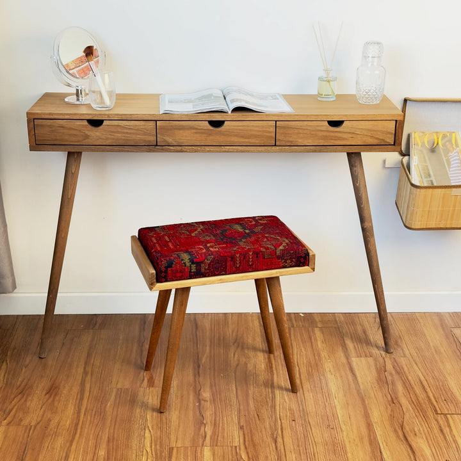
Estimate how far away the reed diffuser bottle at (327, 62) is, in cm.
214.3
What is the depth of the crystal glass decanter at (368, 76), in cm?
208.6
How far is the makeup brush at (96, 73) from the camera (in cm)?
204.6
